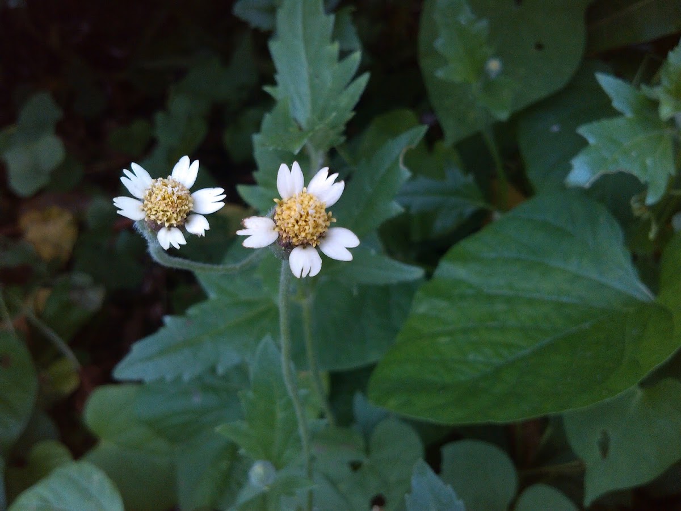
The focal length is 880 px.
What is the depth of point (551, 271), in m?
0.137
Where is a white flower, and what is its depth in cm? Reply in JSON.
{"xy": [303, 221], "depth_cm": 10.9}
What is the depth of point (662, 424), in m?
0.128
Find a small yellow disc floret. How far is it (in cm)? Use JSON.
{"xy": [302, 220], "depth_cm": 10.9}
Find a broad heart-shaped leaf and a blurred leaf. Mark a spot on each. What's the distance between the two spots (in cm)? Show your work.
Broad heart-shaped leaf: pixel (527, 320), depth ≈ 13.2 cm
Blurred leaf: pixel (265, 412), depth ≈ 12.3 cm
Gap in the image plane ≈ 4.1 cm
Depth gap = 13.2 - 12.3 = 0.9 cm
Total distance = √(gap in the image plane² + depth gap²) = √(4.1² + 0.9²) = 4.2 cm
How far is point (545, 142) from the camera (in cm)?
15.2
